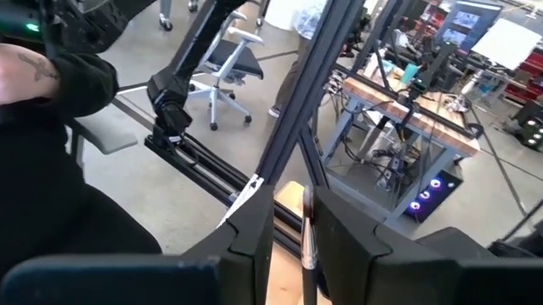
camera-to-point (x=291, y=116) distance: 417 mm
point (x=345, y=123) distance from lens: 1668 mm
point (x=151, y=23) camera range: 3716 mm
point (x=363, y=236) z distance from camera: 67 mm
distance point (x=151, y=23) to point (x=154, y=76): 3784 mm
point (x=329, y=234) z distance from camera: 86 mm
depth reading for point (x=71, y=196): 598 mm
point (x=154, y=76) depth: 555 mm
